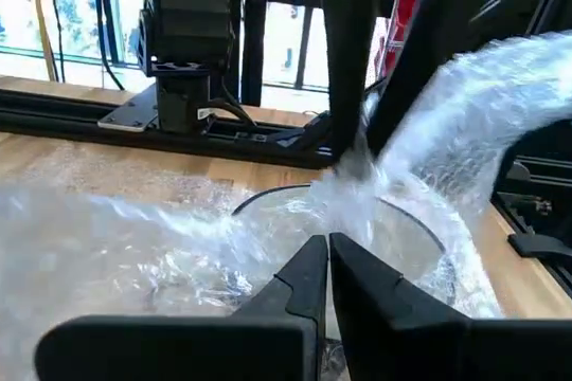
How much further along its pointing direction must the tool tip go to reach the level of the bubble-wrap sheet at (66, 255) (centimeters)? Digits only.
11.9
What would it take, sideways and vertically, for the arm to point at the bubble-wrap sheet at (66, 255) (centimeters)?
17.7 left, 7.0 down
